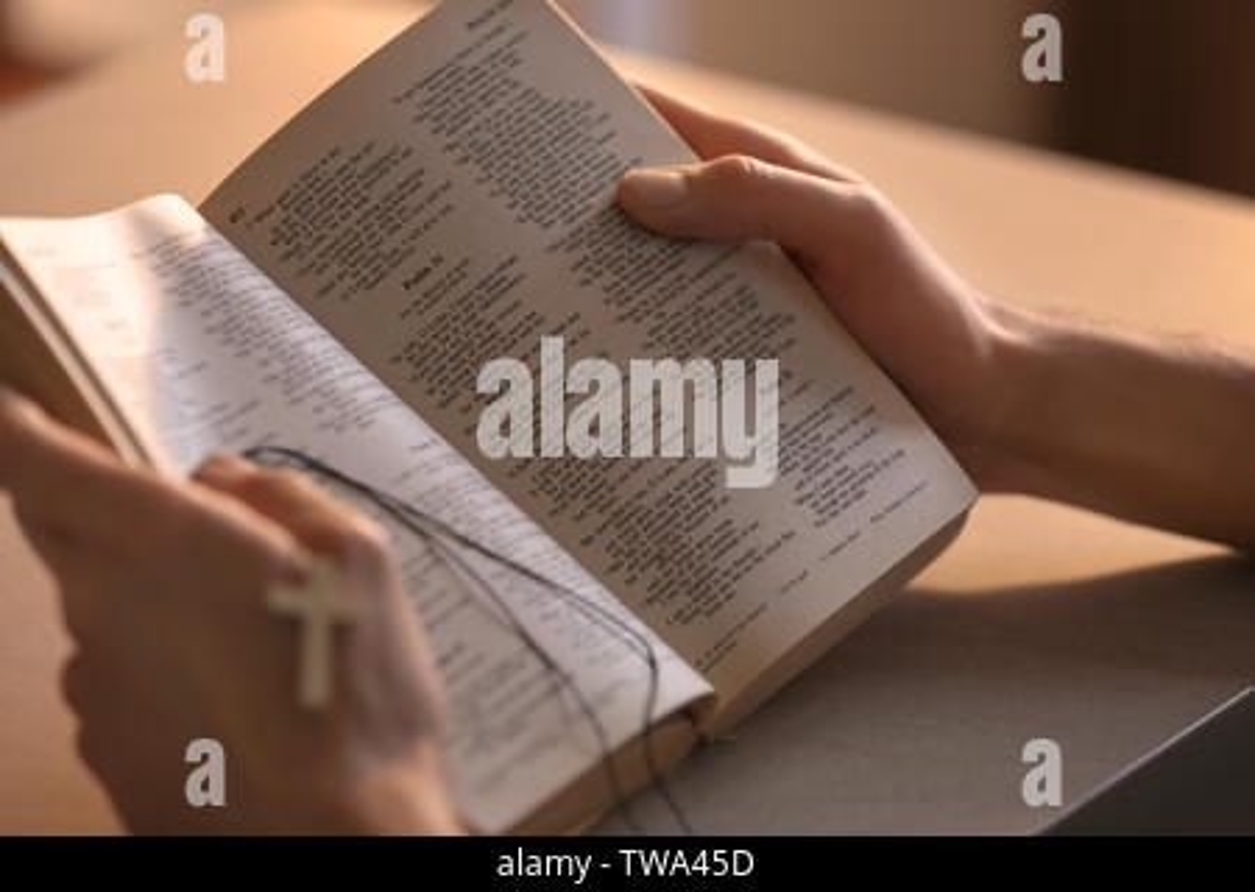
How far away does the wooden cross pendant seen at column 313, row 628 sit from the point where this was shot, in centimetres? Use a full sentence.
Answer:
The camera is separated from the wooden cross pendant seen at column 313, row 628 by 83.2 centimetres.
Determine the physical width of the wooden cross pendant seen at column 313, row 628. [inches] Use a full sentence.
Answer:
The wooden cross pendant seen at column 313, row 628 measures 0.9 inches across.
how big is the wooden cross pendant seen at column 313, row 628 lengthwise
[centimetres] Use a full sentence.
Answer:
Measured along its longest side, the wooden cross pendant seen at column 313, row 628 is about 4.0 centimetres.
